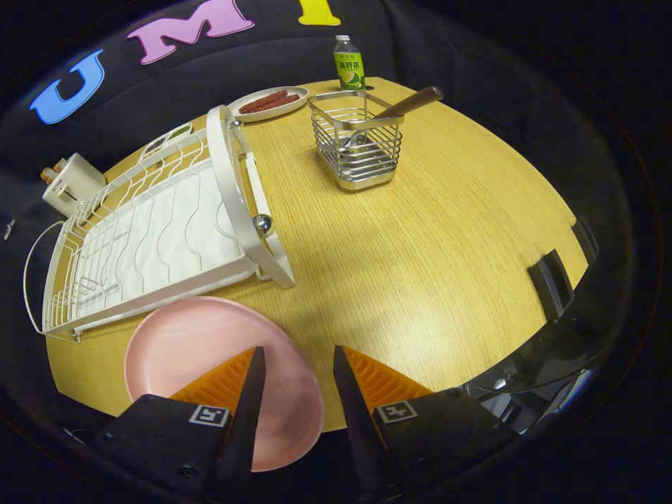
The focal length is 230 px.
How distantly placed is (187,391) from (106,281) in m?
0.28

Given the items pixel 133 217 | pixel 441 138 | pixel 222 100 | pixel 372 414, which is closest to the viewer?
pixel 372 414

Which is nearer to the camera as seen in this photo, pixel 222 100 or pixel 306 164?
pixel 306 164

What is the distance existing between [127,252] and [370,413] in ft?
1.13

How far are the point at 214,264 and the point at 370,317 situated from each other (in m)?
0.15

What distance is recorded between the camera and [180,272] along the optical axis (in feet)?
0.65

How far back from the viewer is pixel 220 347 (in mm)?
153

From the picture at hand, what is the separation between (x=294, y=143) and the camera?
0.30 metres

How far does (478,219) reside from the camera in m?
0.21

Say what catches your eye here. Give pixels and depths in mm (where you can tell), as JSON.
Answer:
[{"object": "bench", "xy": [441, 231], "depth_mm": 207}, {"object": "green-labelled bottle", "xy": [347, 64]}, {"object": "wire basket", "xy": [356, 148]}, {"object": "spoon", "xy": [405, 105], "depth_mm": 132}, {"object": "pink plate", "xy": [194, 350], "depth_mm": 149}, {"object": "pale boxy appliance", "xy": [70, 183]}]

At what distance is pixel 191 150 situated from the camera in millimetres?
341

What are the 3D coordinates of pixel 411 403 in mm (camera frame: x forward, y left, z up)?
(67, -33, -66)

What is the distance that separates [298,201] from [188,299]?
0.16m

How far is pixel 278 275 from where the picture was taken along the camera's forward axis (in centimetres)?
15.5

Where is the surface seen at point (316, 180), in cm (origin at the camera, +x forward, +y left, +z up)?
(25.1, 2.0, 9.4)

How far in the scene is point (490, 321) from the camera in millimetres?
159

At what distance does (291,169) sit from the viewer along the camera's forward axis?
26.9 cm

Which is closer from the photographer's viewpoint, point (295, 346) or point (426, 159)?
point (295, 346)
